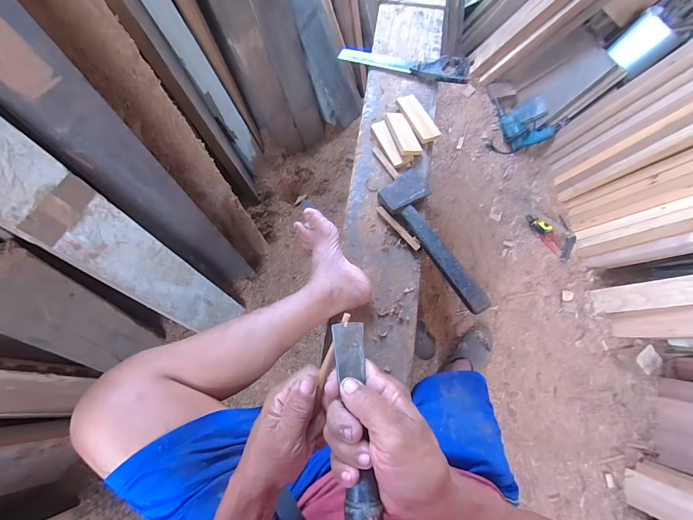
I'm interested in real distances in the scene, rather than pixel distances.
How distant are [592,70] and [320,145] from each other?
43.60 inches

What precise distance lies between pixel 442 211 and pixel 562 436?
3.005 feet

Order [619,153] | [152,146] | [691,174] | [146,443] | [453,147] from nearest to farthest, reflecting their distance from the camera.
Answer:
1. [146,443]
2. [152,146]
3. [691,174]
4. [619,153]
5. [453,147]

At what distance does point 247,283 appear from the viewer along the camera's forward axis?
40.19 inches

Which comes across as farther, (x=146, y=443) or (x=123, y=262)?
(x=123, y=262)

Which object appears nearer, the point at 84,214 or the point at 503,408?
the point at 84,214

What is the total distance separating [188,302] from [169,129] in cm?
40.8

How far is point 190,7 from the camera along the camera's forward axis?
0.830 metres

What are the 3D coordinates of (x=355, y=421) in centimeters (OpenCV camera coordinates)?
(0.7, 13.3, 26.8)

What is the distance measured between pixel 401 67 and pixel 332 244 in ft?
1.801

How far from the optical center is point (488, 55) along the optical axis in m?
1.427

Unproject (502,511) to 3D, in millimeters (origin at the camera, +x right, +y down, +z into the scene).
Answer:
(130, 209, 270)

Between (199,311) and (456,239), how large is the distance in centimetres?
99.5

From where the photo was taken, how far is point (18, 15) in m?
0.464

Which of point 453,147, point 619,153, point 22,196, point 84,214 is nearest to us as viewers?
point 22,196

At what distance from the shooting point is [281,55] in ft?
3.464

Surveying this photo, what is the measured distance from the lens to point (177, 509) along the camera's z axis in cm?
40.4

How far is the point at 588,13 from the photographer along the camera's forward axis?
122.1 cm

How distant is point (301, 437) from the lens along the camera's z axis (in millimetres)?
294

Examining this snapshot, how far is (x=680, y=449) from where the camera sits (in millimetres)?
1129

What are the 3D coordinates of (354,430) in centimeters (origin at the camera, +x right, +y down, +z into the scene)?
(0.6, 13.9, 26.4)

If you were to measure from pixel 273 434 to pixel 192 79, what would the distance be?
0.933 m

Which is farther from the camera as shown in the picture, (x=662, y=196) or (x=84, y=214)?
(x=662, y=196)
